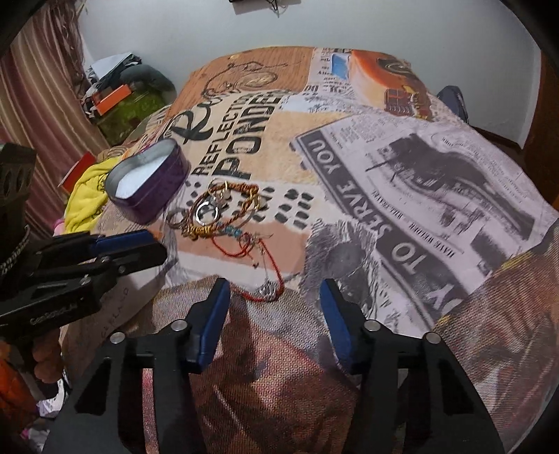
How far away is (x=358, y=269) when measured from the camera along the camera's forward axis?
131 millimetres

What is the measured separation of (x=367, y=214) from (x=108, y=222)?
27.0 centimetres

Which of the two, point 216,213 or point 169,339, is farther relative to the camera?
point 216,213

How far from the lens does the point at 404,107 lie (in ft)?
1.057

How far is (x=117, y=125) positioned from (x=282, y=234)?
1.797 meters

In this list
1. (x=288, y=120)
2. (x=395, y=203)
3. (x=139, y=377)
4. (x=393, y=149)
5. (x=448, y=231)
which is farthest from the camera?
(x=288, y=120)

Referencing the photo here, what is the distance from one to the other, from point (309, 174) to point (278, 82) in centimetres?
42.7

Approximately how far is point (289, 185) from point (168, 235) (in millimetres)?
116

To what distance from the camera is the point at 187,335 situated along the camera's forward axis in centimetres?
7.2

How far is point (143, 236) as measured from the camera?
6.14 inches

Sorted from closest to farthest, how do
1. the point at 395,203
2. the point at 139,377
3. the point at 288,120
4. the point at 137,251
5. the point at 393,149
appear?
the point at 139,377 → the point at 137,251 → the point at 395,203 → the point at 393,149 → the point at 288,120

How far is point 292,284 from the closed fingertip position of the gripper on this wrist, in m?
0.014

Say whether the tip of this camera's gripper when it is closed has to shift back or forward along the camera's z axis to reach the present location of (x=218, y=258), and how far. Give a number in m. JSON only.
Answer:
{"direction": "forward", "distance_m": 0.025}

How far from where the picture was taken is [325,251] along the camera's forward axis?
0.485 feet

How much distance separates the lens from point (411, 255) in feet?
0.364

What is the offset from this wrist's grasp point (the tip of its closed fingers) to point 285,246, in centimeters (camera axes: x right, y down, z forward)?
(0.8, -2.6, 2.5)

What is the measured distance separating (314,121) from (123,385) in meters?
0.260

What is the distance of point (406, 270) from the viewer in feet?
0.351

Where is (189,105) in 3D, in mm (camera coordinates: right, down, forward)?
(-231, -348, 492)

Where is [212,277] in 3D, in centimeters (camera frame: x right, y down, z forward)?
(-4.2, 3.2, 14.5)

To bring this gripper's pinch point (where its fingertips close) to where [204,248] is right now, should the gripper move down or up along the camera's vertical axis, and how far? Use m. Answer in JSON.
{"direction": "up", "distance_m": 0.023}

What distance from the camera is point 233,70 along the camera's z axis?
0.545 m

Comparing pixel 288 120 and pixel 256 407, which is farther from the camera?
pixel 288 120

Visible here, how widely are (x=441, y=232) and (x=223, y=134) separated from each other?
0.246 metres

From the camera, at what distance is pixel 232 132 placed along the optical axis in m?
0.237

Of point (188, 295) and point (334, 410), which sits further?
point (188, 295)

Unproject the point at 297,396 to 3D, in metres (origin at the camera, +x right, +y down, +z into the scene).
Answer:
(0.013, 0.087, 0.089)
